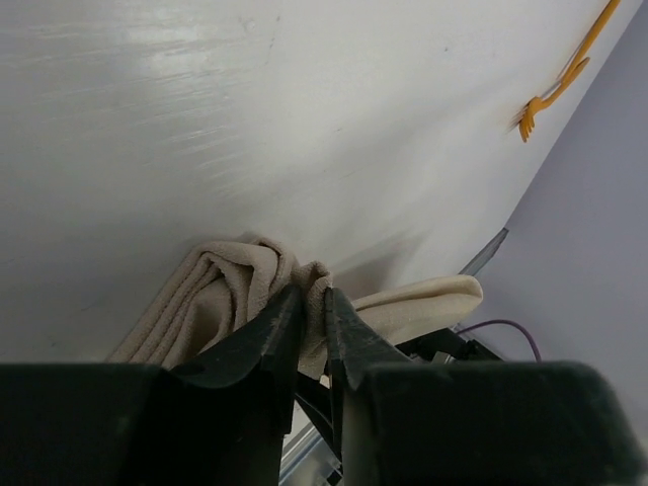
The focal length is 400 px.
Query: Depth ordering question: point <352, 222> in front of point <452, 284> relative to the camera?
Result: yes
Query: What distance is there between point <452, 284> and point <409, 80>? [cm]
Result: 12.9 centimeters
Query: Estimate how far point <616, 163> lies from point <625, 57> in the physical scene. [cm]
Result: 14.8 centimeters
Query: does point <625, 57> exceed 100 centimeters in distance from the camera
Result: no
Query: I'm trying to figure out if point <409, 80> or point <616, 163> is closer to the camera. Which?
Result: point <409, 80>
Query: Which sits in front relative to the camera, point <605, 326> or point <211, 61>?
Result: point <211, 61>
